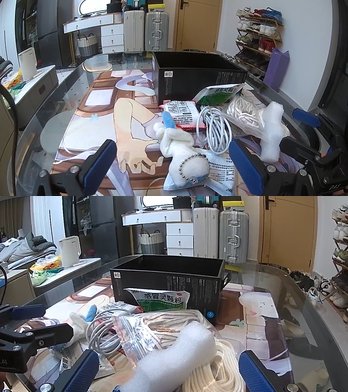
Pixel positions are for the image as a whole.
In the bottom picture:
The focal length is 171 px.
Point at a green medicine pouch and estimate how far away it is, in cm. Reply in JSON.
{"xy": [161, 301], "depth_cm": 22.6}
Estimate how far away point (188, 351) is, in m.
0.132
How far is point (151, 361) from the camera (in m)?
0.128
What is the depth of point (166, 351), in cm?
13.5
